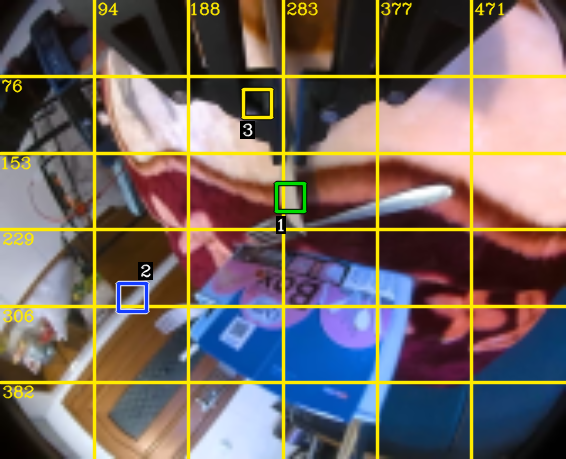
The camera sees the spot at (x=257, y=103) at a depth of 7.4 cm.
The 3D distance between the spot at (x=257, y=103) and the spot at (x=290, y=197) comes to 7.1 cm.
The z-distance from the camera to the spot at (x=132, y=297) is 111.3 cm.
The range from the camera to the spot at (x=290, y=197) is 13.6 cm.
